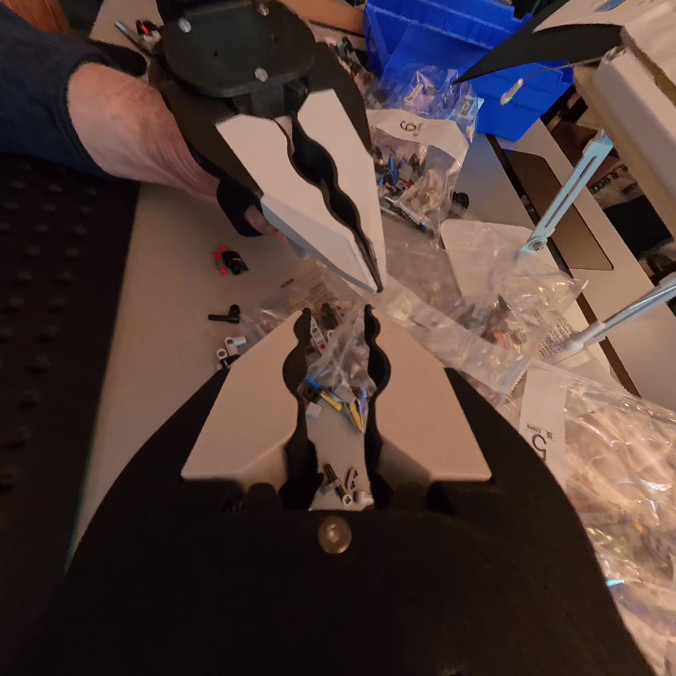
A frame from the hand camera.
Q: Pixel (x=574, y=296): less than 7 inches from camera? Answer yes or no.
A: No
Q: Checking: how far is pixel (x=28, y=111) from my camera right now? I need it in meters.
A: 0.197 meters
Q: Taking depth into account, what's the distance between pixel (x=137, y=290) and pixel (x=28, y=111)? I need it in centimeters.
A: 13.3 centimeters
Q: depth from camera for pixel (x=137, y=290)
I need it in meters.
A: 0.232 meters
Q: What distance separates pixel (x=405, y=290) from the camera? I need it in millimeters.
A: 284 millimeters
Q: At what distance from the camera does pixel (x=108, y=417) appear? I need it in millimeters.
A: 191 millimeters
